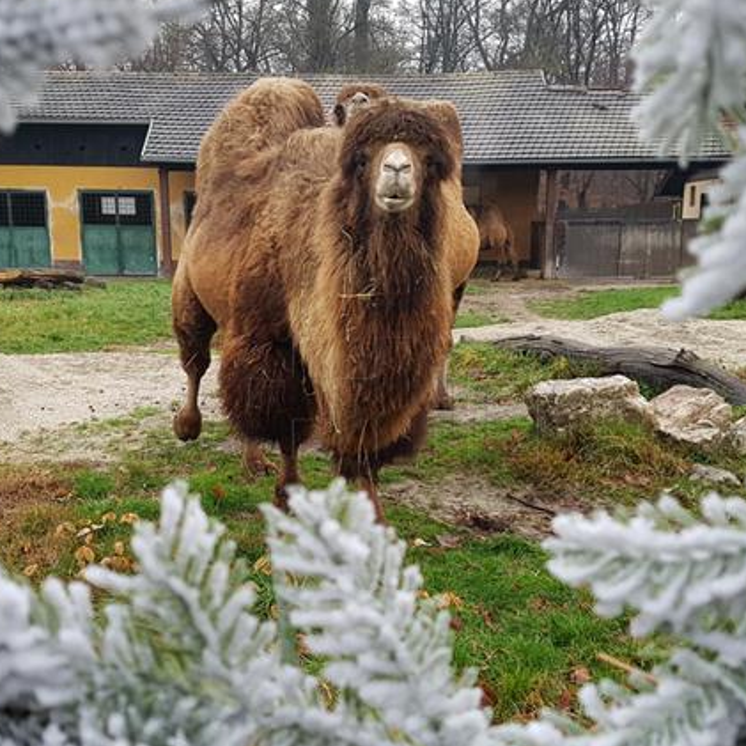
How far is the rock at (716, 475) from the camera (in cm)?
487.1
